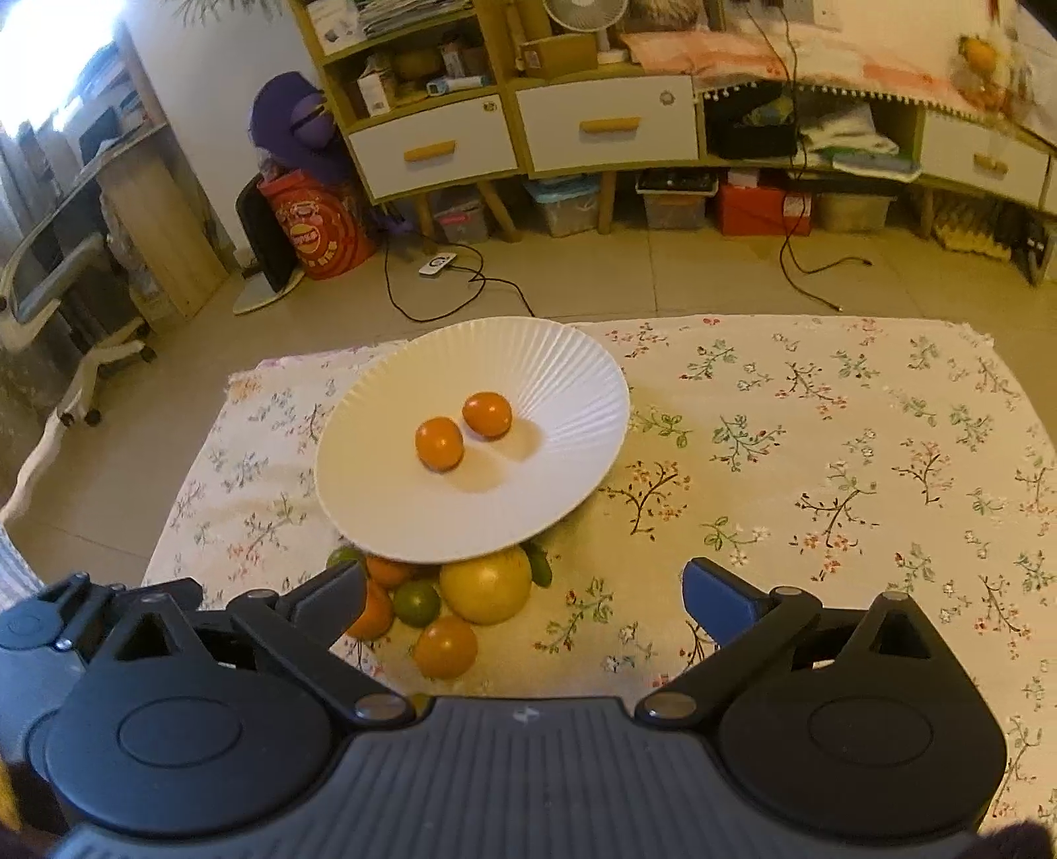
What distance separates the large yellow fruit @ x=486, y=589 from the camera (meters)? 0.248 m.
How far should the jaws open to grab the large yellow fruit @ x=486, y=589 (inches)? 1.9 in.
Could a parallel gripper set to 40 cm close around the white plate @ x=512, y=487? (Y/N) Y.
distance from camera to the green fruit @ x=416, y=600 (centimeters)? 26.3 cm.
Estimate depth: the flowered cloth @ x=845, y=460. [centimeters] 26.9 cm.
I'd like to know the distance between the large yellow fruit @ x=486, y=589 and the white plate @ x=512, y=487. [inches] 2.9 in.
